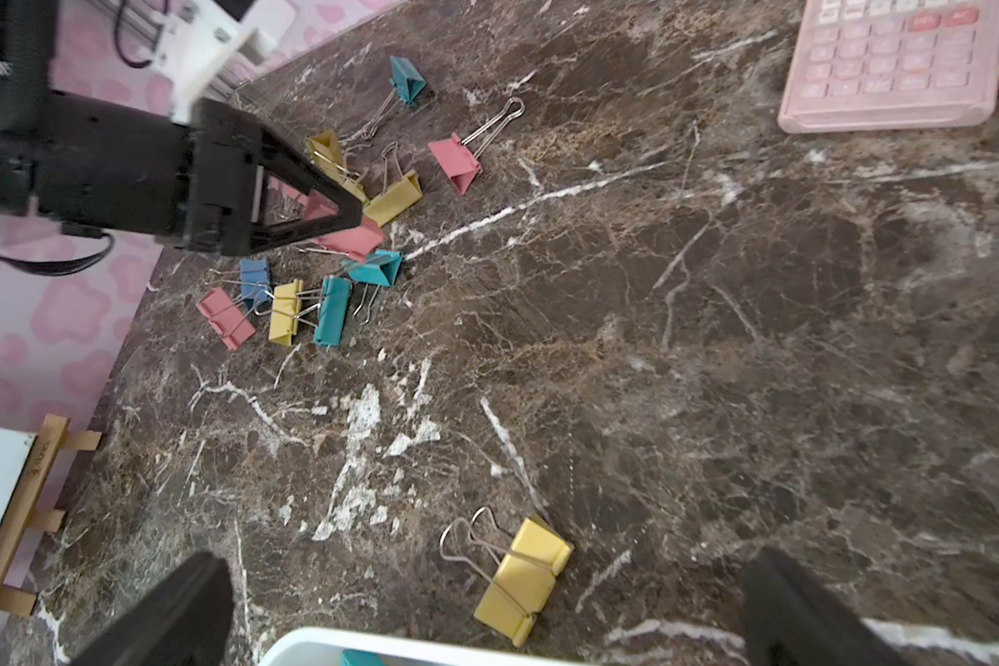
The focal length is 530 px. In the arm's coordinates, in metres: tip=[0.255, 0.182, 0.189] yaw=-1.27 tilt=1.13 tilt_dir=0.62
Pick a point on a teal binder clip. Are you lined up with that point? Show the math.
Teal binder clip: at (337, 286)
Spot straight below the gripper: (722, 618)
Offset right in the picture ≈ -0.241 m
Offset up in the picture ≈ 0.219 m
Picture right, in the arm's axes = (cos(yaw), sin(yaw)) = (cos(-1.27), sin(-1.27)) = (0.296, -0.955)
Picture up, in the arm's axes = (-sin(yaw), cos(yaw)) = (0.955, 0.296)
Move = offset right × picture right + offset up × picture up = -0.241 × (0.296, -0.955) + 0.219 × (0.955, 0.296) = (0.138, 0.295) m
New position = tip + move = (0.255, 0.182) + (0.138, 0.295) = (0.393, 0.477) m
Length of the move = √(0.138² + 0.295²) = 0.326 m
Lined up (within 0.02 m)? 0.326 ≥ 0.02, so no
